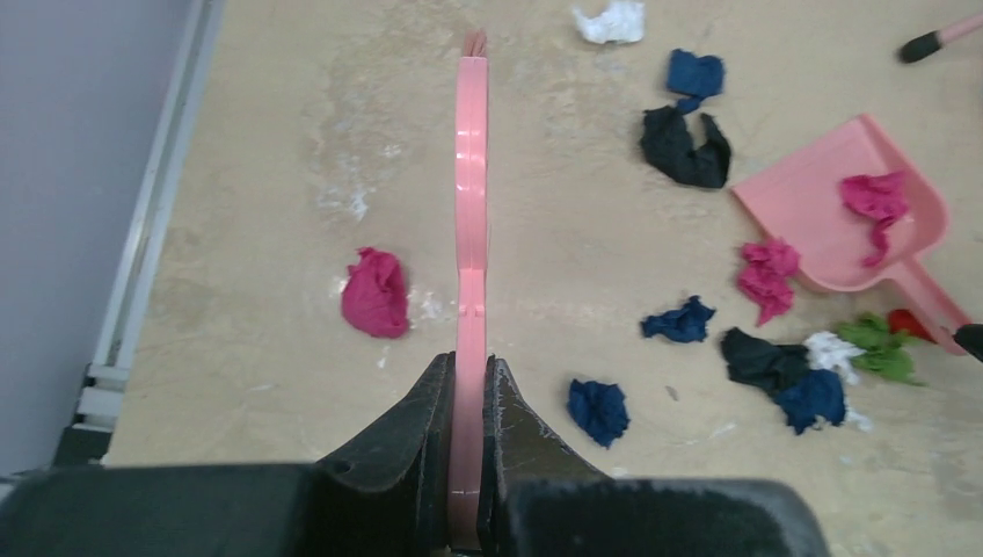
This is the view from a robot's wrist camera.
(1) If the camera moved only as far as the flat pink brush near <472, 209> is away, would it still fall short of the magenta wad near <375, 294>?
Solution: yes
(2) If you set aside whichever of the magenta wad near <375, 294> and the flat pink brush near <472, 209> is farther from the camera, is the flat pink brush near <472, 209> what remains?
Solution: yes
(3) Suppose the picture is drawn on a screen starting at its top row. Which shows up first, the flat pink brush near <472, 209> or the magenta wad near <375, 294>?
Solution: the flat pink brush
